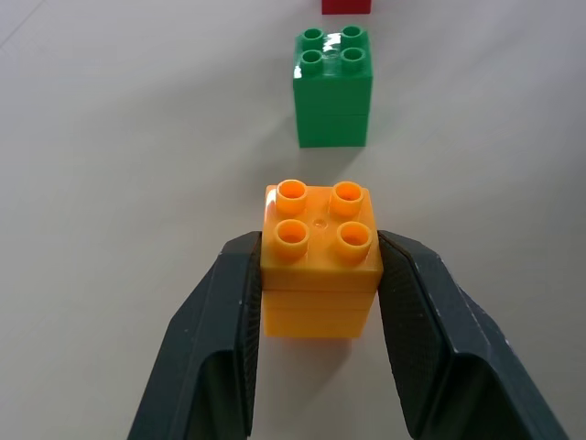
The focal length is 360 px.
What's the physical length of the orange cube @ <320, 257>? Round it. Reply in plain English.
Roughly 5 centimeters.
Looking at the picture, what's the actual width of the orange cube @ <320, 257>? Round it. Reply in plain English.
Maybe 3 centimeters.
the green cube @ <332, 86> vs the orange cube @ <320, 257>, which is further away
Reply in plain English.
I'd go with the green cube.
